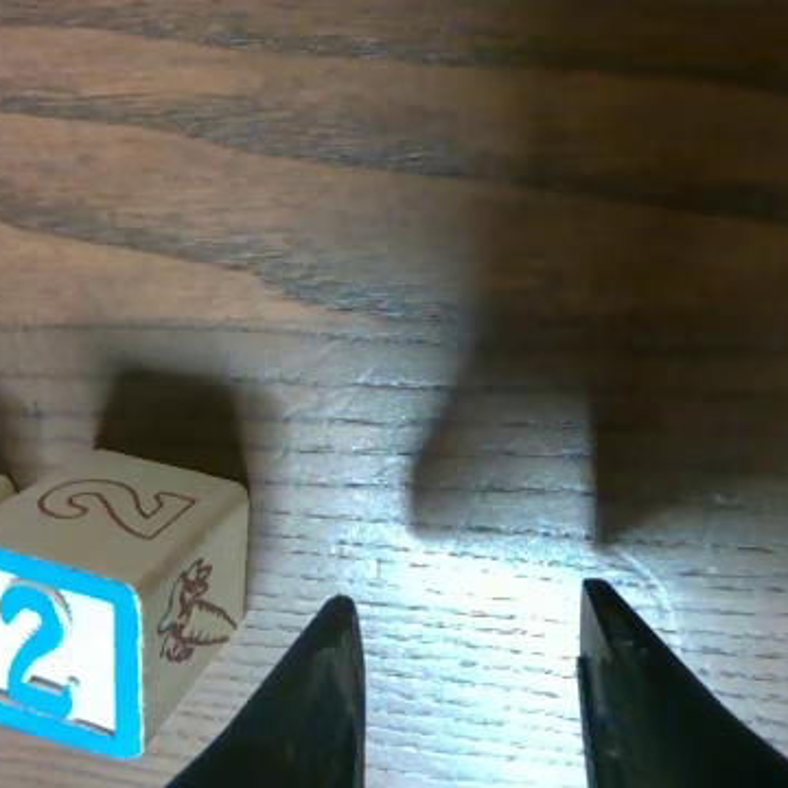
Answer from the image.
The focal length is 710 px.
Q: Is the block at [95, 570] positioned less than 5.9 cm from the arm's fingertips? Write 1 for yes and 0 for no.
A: 1
